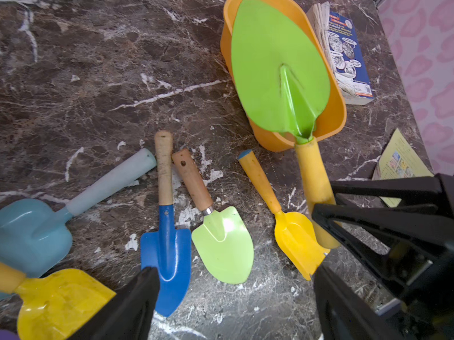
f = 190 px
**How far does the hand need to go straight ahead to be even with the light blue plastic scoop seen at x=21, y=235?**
Approximately 8.5 cm

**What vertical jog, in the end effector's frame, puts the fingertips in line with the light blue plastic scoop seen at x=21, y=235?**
5.9 cm down

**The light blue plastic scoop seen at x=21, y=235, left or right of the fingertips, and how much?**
22.1 cm to the left

